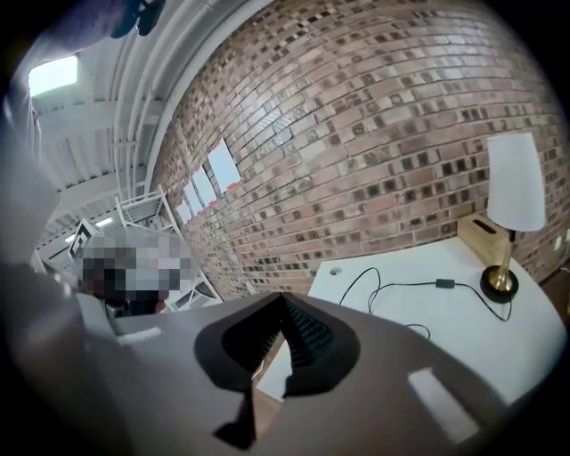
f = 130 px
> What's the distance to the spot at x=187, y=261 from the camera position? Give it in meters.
1.979 m
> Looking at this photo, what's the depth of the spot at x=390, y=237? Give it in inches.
19.4 in
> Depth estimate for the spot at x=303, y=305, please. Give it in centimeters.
8.5 cm
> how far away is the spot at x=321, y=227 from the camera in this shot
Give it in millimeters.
632 mm
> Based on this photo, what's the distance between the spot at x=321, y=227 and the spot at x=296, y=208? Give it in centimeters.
15.2 cm
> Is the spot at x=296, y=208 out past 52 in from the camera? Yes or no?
No
